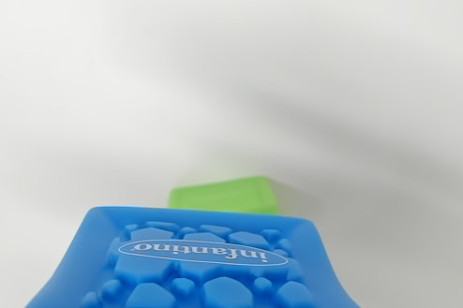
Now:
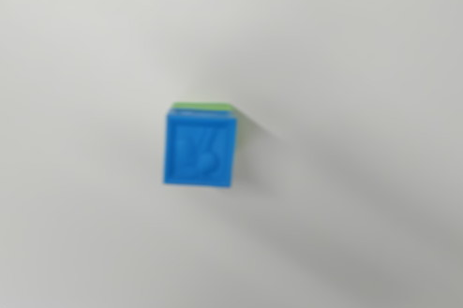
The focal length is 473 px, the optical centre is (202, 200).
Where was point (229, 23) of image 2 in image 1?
[243, 42]
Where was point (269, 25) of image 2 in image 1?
[314, 31]
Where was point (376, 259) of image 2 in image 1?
out of view
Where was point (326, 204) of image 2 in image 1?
[452, 305]
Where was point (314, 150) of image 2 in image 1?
[421, 223]
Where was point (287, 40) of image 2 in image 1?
[349, 51]
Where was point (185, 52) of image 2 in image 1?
[175, 104]
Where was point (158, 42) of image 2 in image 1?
[128, 95]
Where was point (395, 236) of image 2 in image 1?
out of view
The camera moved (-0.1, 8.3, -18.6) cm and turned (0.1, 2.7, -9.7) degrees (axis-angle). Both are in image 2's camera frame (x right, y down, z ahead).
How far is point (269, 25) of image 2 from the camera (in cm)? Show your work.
Same point in image 1: (314, 31)
Lens distortion: small
With the camera's turn undone = (314, 31) rotated by (-0.1, -2.7, 9.7) degrees = (317, 53)
Disparity in x = 317 − 269 = 48 px
Pixels from centre = 317 − 202 = 115 px
Depth = (focal length × move right − pixels from centre × move ahead) ÷ disparity = (473 × (-0.1) − 115 × (-18.6)) ÷ 48 = (-47.3 − (-2139)) ÷ 48 = 2091.7 ÷ 48 = 43.6 cm
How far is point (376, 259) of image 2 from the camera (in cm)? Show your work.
Same point in image 1: out of view, so can't triangulate
Depth ≈ 49.8 cm
